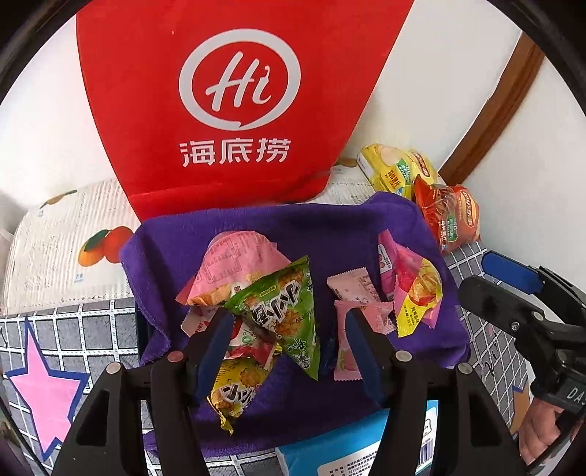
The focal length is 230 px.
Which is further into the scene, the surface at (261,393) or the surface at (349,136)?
The surface at (349,136)
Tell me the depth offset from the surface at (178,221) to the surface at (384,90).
Approx. 2.7 inches
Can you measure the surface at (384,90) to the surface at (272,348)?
Approx. 14.8 inches
